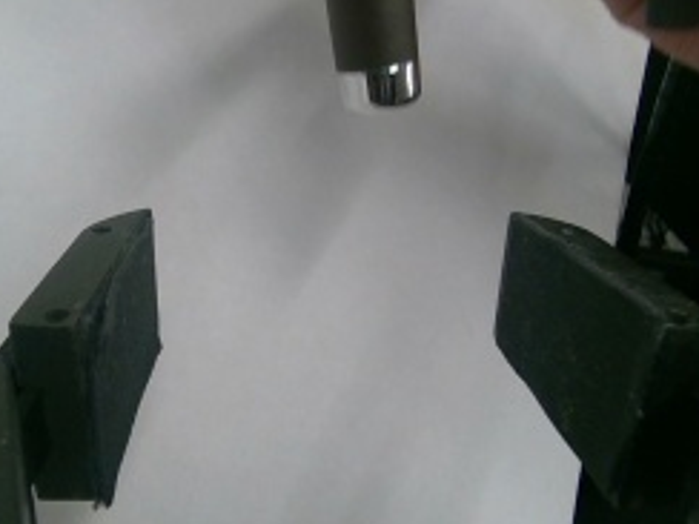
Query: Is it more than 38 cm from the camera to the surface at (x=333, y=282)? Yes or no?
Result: no
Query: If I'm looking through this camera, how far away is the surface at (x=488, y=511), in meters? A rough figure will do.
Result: 0.19 m
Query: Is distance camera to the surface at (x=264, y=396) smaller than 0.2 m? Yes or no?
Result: yes
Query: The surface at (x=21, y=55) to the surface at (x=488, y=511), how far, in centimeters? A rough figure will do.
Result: 18 cm
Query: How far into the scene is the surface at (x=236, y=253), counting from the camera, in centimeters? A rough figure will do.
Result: 17 cm
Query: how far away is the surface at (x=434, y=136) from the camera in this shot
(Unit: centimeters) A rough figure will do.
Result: 25 cm
